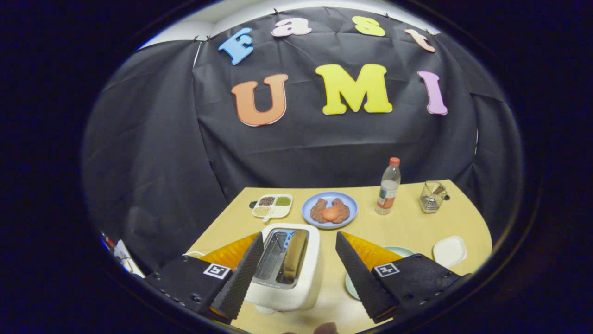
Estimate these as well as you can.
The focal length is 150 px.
Estimate the camera's range to the spot at (302,268).
(1) 9.5 cm
(2) 67.1 cm
(3) 18.2 cm
(4) 34.9 cm
=> (3) 18.2 cm
Give me the depth of the spot at (242,250).
(1) 5.2 cm
(2) 9.9 cm
=> (2) 9.9 cm
Would the spot at (241,214) be more than 30 cm from the camera in this shot?
(1) No
(2) Yes
=> (2) Yes
Find which of the spot at (274,184) and the spot at (321,82) lies farther from the camera.
(1) the spot at (274,184)
(2) the spot at (321,82)
=> (1) the spot at (274,184)
Quick check: how far is the spot at (355,208) from the spot at (302,268)?
(1) 23.6 cm
(2) 14.5 cm
(3) 8.9 cm
(4) 38.5 cm
=> (4) 38.5 cm
Please determine how far apart the spot at (324,228) and the spot at (241,214) are.
(1) 36.7 cm
(2) 75.9 cm
=> (1) 36.7 cm
